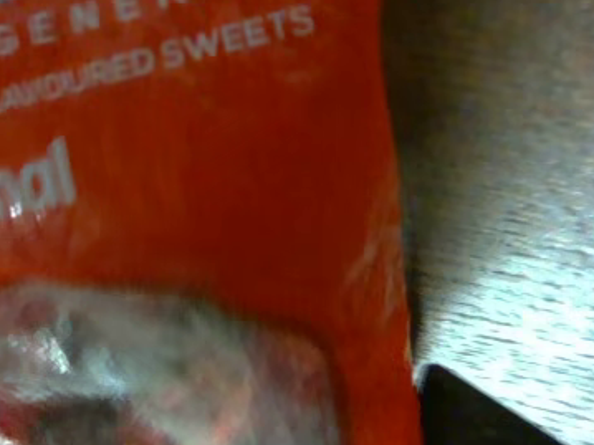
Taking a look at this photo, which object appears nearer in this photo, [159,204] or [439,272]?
[159,204]

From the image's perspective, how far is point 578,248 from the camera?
0.097 metres

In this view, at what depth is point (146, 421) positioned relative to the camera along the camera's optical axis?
0.090m

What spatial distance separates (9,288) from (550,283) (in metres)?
0.091

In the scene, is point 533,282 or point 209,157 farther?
point 533,282

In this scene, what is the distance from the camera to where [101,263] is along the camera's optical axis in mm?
82

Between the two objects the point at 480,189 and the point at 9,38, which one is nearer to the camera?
the point at 9,38

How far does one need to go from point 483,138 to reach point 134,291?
0.198ft

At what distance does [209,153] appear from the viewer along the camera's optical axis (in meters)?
0.078

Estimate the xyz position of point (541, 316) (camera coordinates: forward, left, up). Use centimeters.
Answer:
(10.3, -4.2, -1.6)

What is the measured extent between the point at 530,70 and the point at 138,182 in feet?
0.197

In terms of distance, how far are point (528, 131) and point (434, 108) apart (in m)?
0.014

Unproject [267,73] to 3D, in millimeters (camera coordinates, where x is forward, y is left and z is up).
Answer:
(76, 4, 21)

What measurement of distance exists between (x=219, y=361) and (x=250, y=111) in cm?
4.1

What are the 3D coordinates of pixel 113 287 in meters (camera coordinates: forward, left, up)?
(0.084, 0.030, -0.010)

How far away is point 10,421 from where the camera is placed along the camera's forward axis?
0.294 ft

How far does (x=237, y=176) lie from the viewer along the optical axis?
0.079 m

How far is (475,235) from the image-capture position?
0.098 m

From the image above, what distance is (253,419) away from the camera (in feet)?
0.297

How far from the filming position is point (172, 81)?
2.94 inches

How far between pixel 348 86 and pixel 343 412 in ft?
0.171
